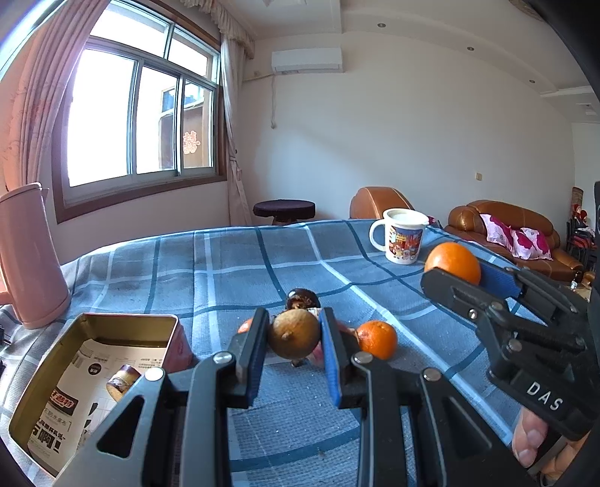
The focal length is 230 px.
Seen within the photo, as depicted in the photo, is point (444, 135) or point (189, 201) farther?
point (444, 135)

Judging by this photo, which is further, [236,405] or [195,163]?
[195,163]

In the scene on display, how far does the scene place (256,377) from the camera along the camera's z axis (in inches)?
3.06

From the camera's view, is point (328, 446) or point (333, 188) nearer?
point (328, 446)

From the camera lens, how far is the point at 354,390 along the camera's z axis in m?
0.07

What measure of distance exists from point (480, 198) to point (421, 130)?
1.12 metres

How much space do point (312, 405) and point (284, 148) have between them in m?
2.54

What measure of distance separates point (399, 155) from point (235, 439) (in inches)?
104.05

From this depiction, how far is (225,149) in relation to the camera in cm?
214.0

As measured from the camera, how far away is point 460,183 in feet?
6.79

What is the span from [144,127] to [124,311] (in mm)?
1552

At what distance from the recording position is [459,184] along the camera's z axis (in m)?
2.07

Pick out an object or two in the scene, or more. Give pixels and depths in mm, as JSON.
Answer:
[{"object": "small brown fruit", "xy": [293, 334], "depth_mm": 102}]

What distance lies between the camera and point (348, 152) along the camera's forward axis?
87.92 inches

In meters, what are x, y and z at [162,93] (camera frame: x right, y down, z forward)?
(-1.008, -1.254, 1.212)

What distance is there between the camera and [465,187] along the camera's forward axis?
2.06m

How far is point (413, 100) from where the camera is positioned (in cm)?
185.6

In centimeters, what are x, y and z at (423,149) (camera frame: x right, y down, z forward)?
(144.9, -119.2, 204.0)
